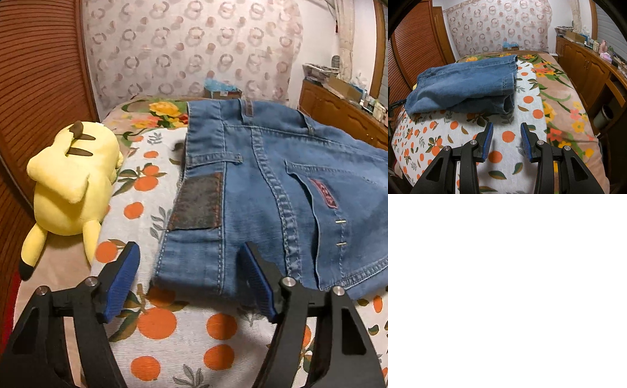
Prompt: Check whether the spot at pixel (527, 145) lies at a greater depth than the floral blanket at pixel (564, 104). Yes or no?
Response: no

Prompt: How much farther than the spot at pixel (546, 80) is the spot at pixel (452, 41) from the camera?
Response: 954 millimeters

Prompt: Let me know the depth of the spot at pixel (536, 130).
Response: 147 millimeters

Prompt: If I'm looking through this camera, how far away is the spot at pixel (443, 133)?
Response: 159 millimeters

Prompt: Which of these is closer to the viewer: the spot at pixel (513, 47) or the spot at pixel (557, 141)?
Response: the spot at pixel (557, 141)

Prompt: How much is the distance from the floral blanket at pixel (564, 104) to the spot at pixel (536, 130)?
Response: 465 millimeters

